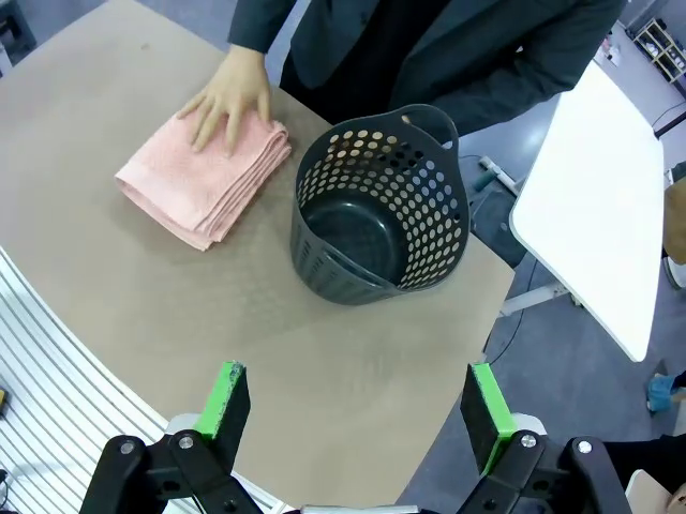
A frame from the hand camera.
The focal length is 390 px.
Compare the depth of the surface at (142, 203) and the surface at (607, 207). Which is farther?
the surface at (607, 207)
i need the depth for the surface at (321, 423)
approx. 55.9 cm
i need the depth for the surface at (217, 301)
approx. 57.5 cm
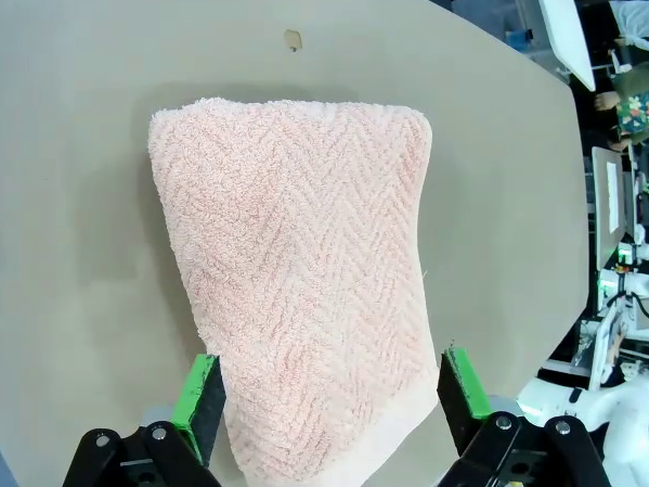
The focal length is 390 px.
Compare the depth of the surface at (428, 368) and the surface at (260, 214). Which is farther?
the surface at (428, 368)
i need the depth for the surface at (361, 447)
approx. 22.8 cm
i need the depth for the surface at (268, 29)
approx. 26.3 cm
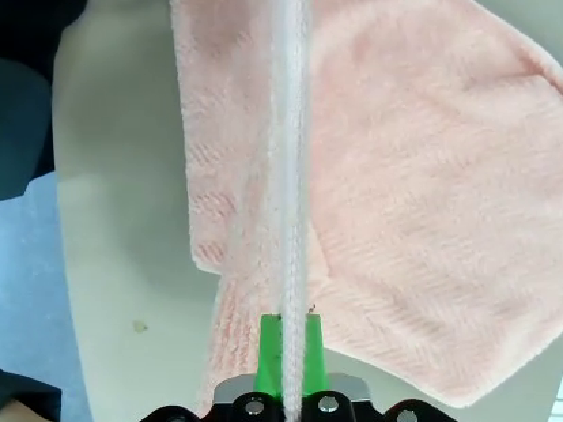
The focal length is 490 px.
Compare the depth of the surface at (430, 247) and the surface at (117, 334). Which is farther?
the surface at (117, 334)
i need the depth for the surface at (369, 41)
approx. 42.8 cm
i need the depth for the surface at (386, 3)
approx. 41.3 cm
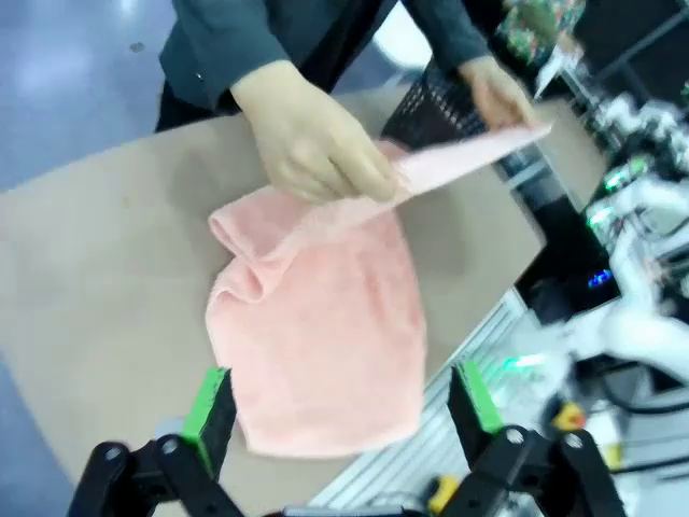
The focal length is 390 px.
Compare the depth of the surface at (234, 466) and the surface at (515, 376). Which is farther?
the surface at (515, 376)
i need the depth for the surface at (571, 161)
approx. 185.9 cm
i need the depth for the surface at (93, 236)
approx. 46.2 cm
